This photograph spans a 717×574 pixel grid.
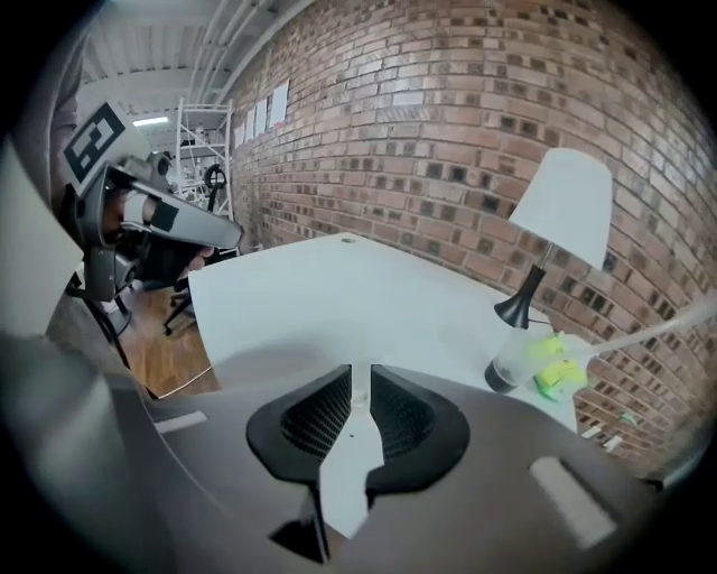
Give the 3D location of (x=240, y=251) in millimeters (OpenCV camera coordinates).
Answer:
(-1601, -421, 1969)

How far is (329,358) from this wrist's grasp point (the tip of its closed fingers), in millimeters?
119

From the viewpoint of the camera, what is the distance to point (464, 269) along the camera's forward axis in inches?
19.42

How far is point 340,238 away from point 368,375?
0.53m

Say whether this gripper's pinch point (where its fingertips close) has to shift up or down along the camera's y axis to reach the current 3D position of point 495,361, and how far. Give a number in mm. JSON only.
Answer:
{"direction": "down", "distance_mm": 55}

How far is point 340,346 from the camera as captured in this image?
228mm

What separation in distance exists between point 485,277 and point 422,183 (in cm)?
35.8

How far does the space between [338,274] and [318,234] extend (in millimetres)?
555

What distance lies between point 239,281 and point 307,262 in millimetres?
172

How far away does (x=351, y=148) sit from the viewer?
578 mm

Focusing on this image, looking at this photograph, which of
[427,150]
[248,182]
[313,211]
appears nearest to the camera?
[427,150]

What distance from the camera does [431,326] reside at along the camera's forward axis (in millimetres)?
282

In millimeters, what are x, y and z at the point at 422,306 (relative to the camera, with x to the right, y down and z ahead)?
(127, 48, 328)

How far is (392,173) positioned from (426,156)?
12.9 centimetres

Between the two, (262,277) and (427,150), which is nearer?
(262,277)

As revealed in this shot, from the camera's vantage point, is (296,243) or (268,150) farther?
(268,150)

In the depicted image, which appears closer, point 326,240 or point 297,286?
point 297,286

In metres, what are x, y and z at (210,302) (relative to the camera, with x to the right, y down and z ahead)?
(-0.283, 0.036, 0.257)

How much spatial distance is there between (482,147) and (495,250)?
0.30 metres

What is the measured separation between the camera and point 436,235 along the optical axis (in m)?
0.52

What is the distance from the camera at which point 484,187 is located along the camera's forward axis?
0.37m

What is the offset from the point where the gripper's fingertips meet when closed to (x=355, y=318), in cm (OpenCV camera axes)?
(0.0, 0.7, 17.3)

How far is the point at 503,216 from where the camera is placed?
37.0 cm

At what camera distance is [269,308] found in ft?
0.89

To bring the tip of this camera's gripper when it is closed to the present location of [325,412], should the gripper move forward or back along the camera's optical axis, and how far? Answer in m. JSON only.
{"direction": "back", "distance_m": 0.028}

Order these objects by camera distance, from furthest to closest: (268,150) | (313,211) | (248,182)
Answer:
(248,182), (268,150), (313,211)

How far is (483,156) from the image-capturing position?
1.116 feet
